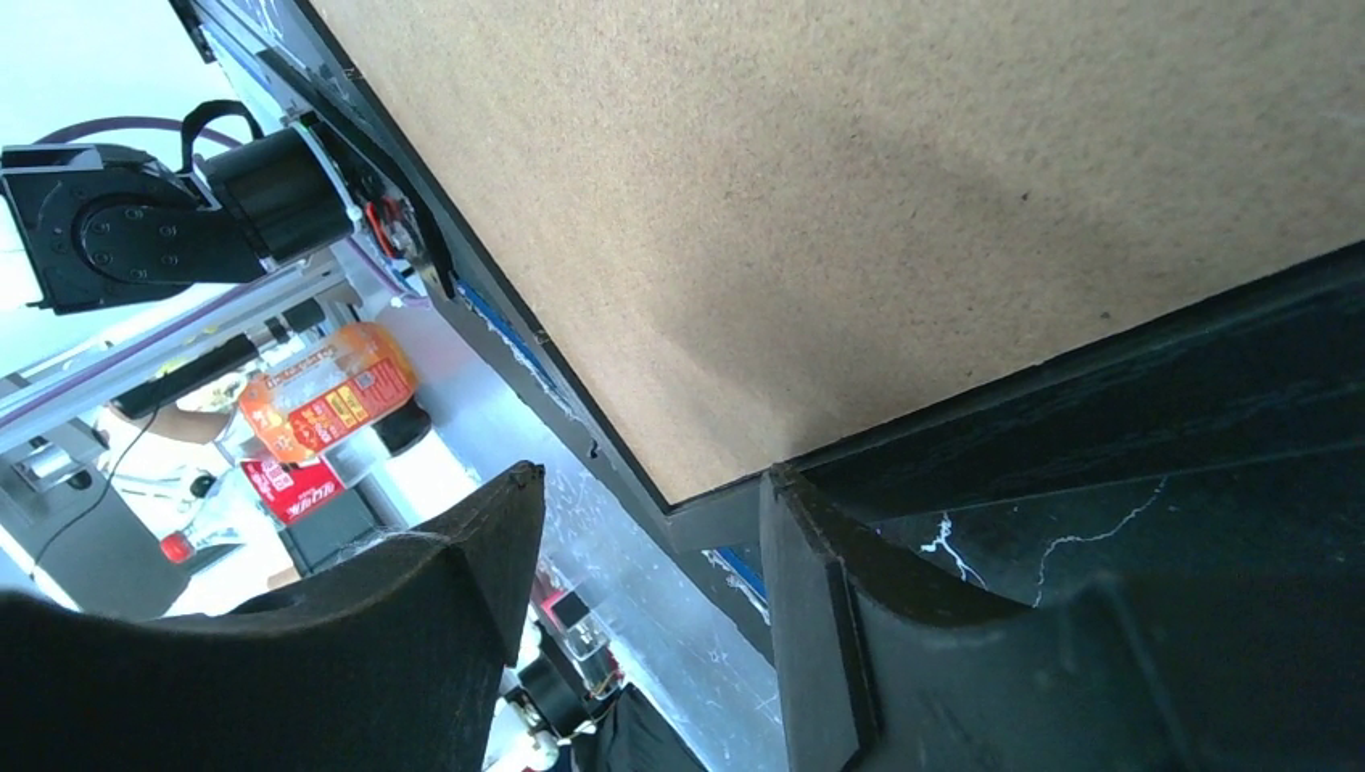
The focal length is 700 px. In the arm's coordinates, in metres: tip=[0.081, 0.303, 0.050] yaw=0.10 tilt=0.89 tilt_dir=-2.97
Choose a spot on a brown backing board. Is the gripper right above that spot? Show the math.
Brown backing board: at (821, 205)
Spot straight below the gripper: (758, 397)
Error right in the picture ≈ 0.009 m
Error up in the picture ≈ 0.061 m
Picture right, in the arm's axes = (cos(yaw), sin(yaw)) = (cos(0.10), sin(0.10)) = (0.995, 0.100)
Picture up, in the arm's axes = (-sin(yaw), cos(yaw)) = (-0.100, 0.995)
Move = error right × picture right + error up × picture up = 0.009 × (0.995, 0.100) + 0.061 × (-0.100, 0.995) = (0.003, 0.062) m
Goal = tip + move = (0.081, 0.303) + (0.003, 0.062) = (0.084, 0.365) m
Length of the move = √(0.003² + 0.062²) = 0.062 m
Lined up (within 0.02 m)? 0.062 ≥ 0.02, so no
